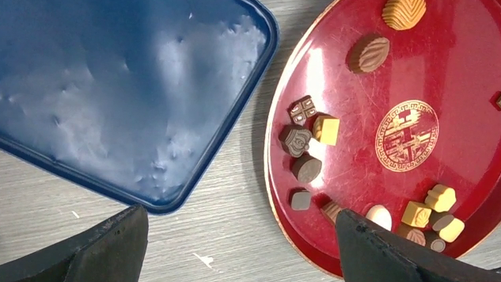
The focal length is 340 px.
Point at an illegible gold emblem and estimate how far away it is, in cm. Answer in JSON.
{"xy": [408, 132], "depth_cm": 32.9}
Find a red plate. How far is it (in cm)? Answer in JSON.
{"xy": [480, 46], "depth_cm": 31.7}
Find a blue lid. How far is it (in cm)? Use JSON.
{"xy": [100, 73], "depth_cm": 25.1}
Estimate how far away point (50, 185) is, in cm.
27.1
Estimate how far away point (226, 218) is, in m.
0.32
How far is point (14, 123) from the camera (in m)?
0.25
